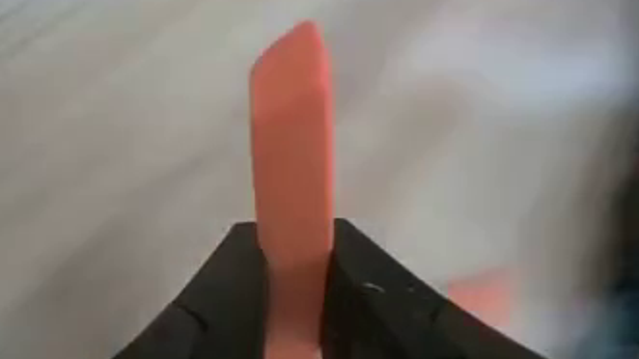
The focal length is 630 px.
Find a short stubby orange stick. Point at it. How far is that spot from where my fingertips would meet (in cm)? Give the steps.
Where the fingertips would meet: at (293, 249), depth ≈ 11.0 cm
Short stubby orange stick: at (290, 78), depth ≈ 8.8 cm
Ahead = object depth - fingertip depth = 8.8 - 11.0 = -2.2 cm
Right of the fingertips ≈ -0.2 cm
Down from the fingertips ≈ -2.8 cm
Total distance = sqrt(ahead^2 + right^2 + down^2) = sqrt((-2.2)^2 + (-0.2)^2 + (-2.8)^2) = 3.6 cm
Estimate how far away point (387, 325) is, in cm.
6.9
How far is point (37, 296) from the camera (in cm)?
11.7
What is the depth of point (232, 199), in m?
0.153
